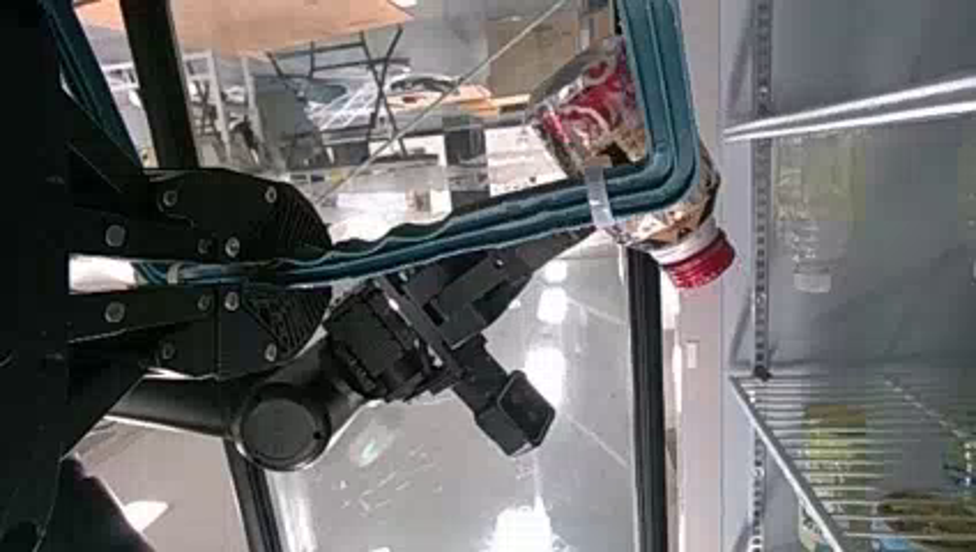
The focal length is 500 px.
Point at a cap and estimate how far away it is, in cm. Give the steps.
Position in the image: (694, 272)
Edge pixels: (674, 281), (731, 246)
Apparent size = sqrt((731 - 674)^2 + (281 - 246)^2) = 67 px
True size: about 3.4 cm
Distance = focal length * true size / apparent size = 500 * 3.4 / 67 = 25.4 cm
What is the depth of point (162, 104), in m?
0.56
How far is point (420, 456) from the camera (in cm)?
72.3
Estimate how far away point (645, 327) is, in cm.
62.5
